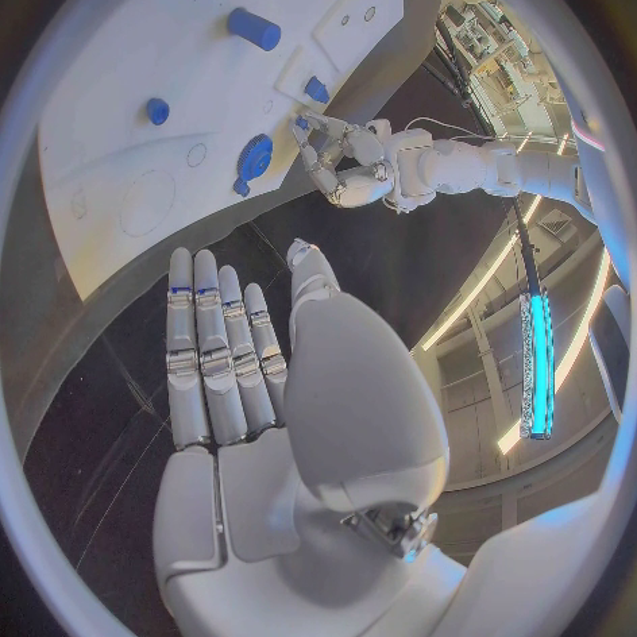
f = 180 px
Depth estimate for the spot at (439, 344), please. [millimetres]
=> 2586
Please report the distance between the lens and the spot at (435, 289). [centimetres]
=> 93.7
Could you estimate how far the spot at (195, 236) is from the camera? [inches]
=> 9.3
